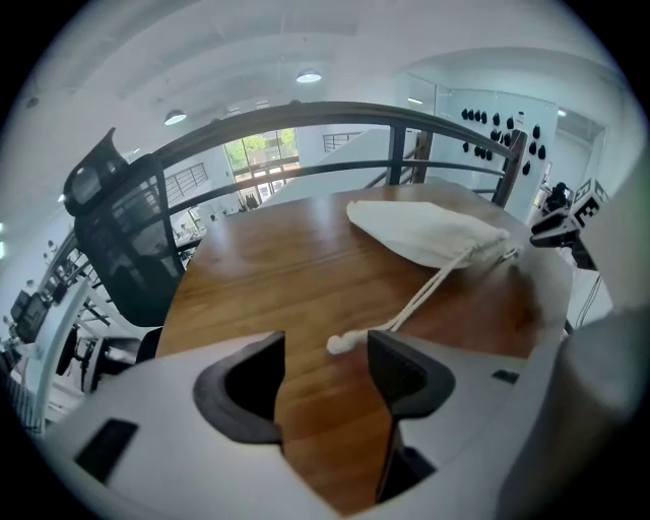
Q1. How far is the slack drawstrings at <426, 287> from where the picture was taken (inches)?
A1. 7 in

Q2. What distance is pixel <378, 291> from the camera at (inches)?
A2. 8 in

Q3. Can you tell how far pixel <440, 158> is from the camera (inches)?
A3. 116 in

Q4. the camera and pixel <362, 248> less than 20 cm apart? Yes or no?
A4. No

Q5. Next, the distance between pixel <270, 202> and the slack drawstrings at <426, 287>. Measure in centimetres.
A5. 209 cm

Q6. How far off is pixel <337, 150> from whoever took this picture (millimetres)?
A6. 1758 mm

